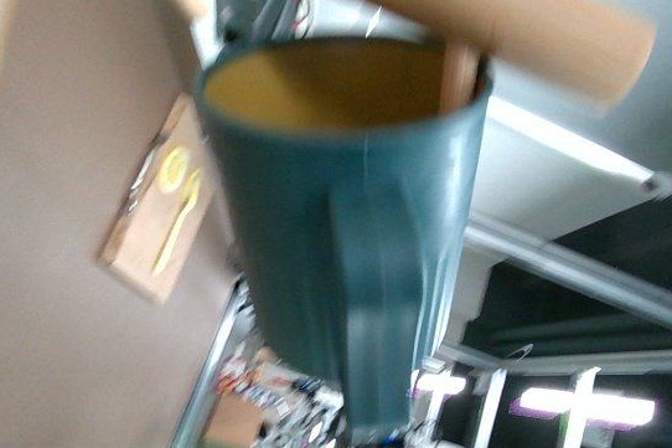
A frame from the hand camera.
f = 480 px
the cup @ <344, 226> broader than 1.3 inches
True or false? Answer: True.
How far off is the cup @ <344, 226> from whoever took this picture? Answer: 5.0 inches.
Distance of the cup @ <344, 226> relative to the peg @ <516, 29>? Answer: 2.6 inches.
